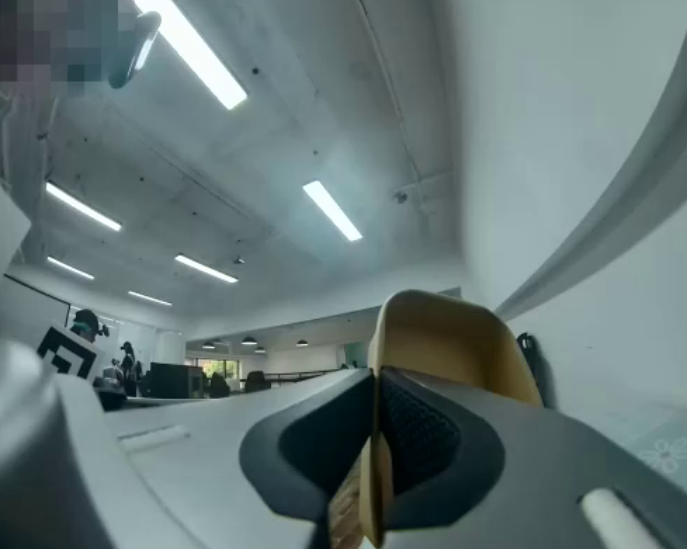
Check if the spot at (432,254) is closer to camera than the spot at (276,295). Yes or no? yes
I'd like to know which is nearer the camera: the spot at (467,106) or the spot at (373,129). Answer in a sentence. The nearer one is the spot at (467,106).
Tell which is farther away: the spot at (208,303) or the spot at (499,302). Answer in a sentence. The spot at (208,303) is further away.
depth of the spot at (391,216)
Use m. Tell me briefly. 3.21 metres from the camera.
